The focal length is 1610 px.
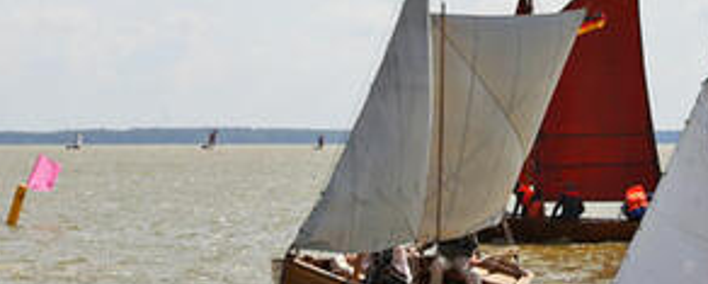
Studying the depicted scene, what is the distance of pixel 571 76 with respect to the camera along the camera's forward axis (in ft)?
163

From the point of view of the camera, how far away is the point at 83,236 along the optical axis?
61.3 metres

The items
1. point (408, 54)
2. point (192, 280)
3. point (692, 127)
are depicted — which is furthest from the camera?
point (192, 280)

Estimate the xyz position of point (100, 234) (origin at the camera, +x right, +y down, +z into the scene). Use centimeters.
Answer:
(-991, 360, 6300)

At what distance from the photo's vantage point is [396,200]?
31366mm

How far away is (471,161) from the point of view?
33.8 meters

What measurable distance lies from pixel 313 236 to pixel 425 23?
4.71 meters

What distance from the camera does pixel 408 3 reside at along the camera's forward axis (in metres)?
31.6

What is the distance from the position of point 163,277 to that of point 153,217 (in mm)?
32650

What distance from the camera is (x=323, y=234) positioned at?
102 ft

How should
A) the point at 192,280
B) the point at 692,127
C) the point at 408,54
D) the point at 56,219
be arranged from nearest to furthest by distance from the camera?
the point at 692,127
the point at 408,54
the point at 192,280
the point at 56,219

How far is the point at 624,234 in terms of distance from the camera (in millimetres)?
50847

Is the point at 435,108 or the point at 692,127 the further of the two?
the point at 435,108

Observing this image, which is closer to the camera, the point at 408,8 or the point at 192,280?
the point at 408,8

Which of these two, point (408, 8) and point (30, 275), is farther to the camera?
point (30, 275)

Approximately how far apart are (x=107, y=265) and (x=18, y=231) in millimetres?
17151

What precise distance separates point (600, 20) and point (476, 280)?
17.0 metres

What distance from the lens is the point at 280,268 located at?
31.4m

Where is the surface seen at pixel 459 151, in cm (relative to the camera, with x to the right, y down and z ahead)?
(221, 20, 3374)

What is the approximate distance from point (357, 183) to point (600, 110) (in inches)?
791

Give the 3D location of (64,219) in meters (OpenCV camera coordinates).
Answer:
(-13.22, 3.54, 73.55)

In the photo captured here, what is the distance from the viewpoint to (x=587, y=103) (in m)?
49.7

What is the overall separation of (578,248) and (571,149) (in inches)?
124
